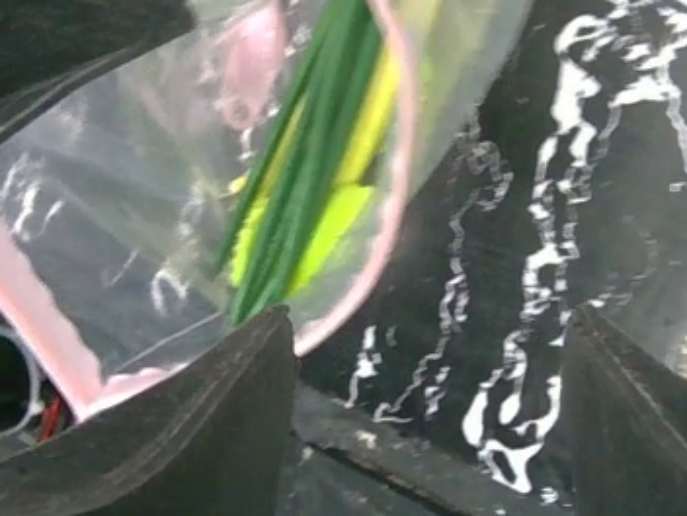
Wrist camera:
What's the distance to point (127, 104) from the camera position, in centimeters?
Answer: Estimated at 50.6 centimeters.
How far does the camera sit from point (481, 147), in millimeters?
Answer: I'd estimate 390 millimeters.
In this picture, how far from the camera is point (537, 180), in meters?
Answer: It's 0.376 meters away.
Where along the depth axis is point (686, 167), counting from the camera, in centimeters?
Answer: 34.0 centimeters or so.
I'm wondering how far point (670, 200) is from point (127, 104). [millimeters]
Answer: The distance is about 316 millimeters.
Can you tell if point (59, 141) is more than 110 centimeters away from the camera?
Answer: nope
